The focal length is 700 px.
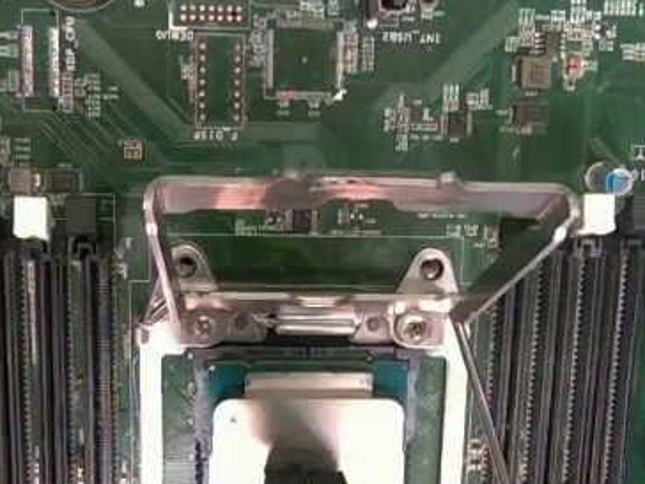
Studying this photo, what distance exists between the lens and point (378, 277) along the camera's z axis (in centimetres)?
16.4

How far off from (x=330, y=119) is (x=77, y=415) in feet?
0.293

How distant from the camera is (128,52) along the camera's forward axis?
0.491ft

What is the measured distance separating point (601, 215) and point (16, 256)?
0.406ft

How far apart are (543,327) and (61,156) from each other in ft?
0.383

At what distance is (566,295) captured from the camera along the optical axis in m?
0.166

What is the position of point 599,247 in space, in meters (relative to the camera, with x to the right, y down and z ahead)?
(0.061, 0.001, 0.161)

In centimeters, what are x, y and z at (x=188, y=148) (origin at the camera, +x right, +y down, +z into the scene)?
(-3.0, -2.1, 15.4)

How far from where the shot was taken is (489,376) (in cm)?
16.9

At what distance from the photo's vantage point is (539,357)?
0.168 m

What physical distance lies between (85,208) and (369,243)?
0.064m

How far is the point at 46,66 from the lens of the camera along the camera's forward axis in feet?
0.485

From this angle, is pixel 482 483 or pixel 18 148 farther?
pixel 482 483

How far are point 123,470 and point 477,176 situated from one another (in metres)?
0.107

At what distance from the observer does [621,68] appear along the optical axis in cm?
16.4

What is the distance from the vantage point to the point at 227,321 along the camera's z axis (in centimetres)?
15.5

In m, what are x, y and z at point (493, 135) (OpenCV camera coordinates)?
(0.038, -0.024, 0.162)

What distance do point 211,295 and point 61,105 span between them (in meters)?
0.053

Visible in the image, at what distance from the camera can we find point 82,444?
0.159 m
